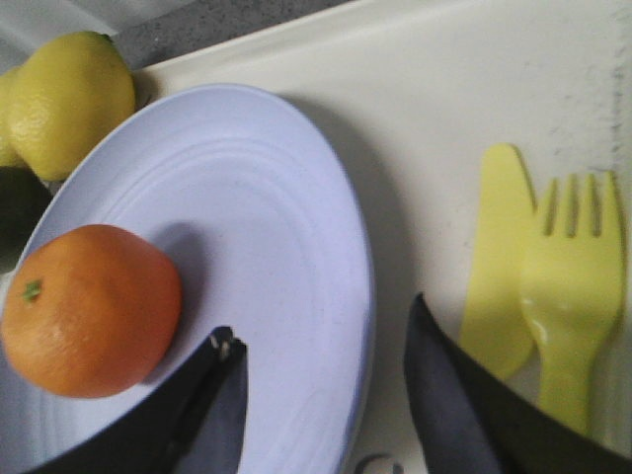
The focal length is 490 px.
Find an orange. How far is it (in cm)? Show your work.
Pixel: (91, 316)
Edge pixels: (55, 392), (127, 231)
Apparent size = sqrt((127 - 55)^2 + (392 - 231)^2) = 176 px
True size ≈ 6.8 cm
Depth = focal length * true size / apparent size = 490 * 6.8 / 176 = 18.9 cm
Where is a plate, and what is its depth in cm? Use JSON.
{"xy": [218, 173], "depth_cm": 25.4}
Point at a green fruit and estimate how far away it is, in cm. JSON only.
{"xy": [25, 197], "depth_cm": 29.1}
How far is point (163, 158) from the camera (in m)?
0.282
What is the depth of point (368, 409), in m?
0.168
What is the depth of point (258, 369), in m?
0.200
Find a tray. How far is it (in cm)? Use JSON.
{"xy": [411, 84], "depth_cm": 20.2}
